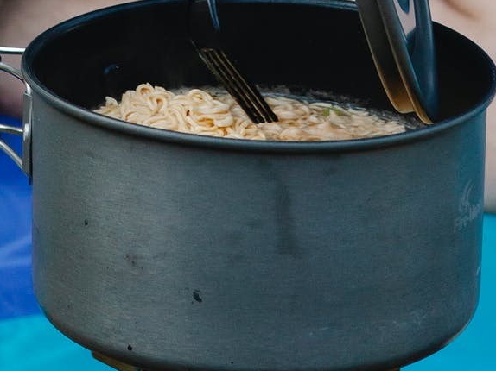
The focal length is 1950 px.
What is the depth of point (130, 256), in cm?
69.2
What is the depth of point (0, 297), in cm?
110.0
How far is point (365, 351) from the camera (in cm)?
69.7
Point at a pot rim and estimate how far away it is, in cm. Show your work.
Pixel: (227, 140)
Endpoints: (21, 68), (488, 104)
Apparent size = √((488 - 21)² + (104 - 68)²) = 468 px
Actual size ≈ 16.3 cm
Distance from the camera = focal length × actual size / apparent size = 1950 × 16.3 / 468 = 67.9 cm
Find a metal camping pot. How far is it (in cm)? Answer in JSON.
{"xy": [226, 202], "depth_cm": 67.5}
